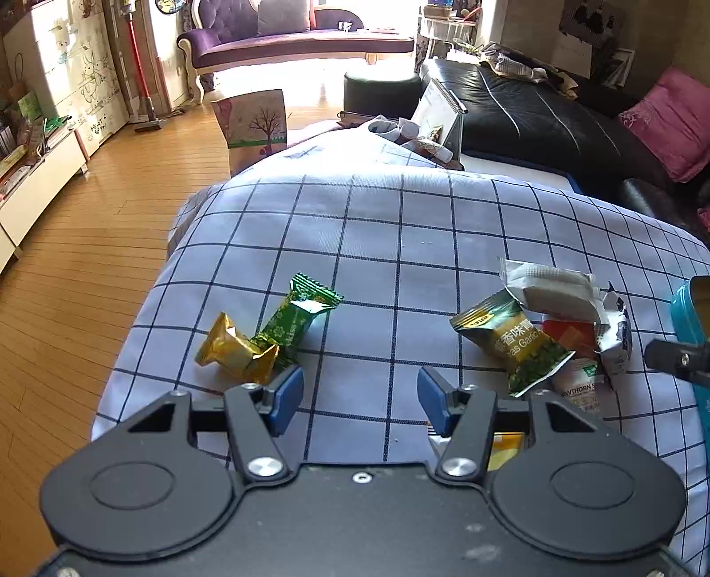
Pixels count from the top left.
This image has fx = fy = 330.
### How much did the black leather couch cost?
Can't tell from the photo

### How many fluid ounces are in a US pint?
16 fluid ounces

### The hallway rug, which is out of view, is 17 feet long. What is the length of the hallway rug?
The hallway rug is 17 feet long.

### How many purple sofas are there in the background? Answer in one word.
One

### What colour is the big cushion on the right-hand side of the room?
Pink

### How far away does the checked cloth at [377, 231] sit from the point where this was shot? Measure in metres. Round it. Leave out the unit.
0.24

